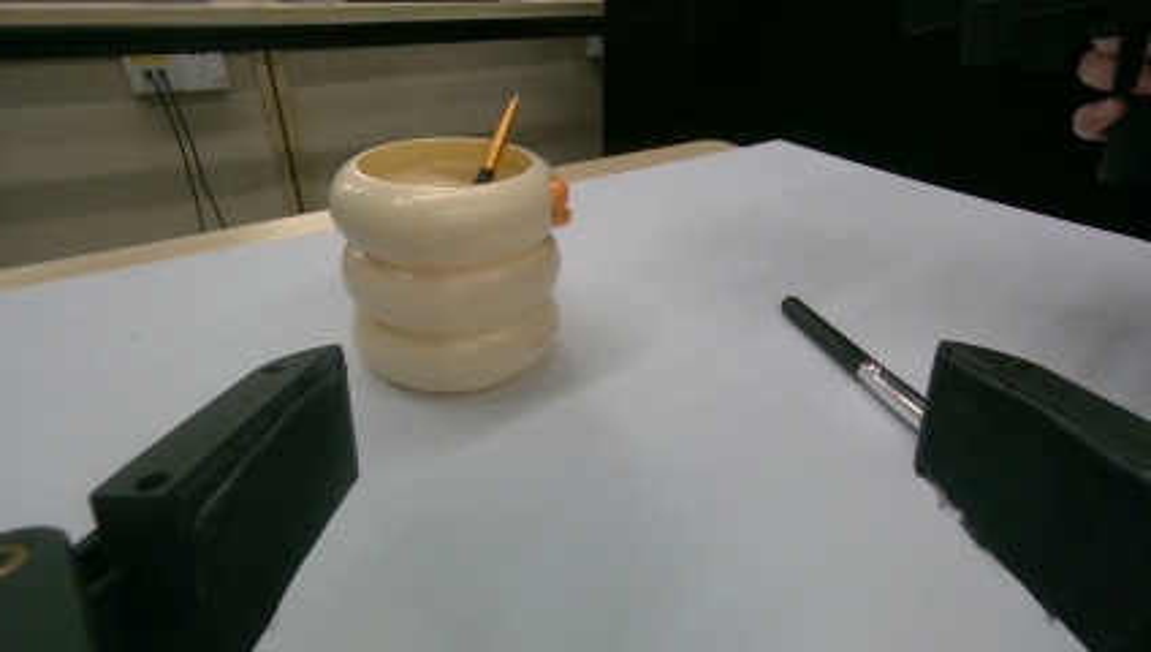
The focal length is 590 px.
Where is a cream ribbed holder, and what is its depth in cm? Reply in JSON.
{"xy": [449, 267], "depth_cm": 24.0}
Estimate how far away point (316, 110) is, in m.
1.402
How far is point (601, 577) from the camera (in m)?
0.201
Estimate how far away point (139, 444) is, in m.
0.246
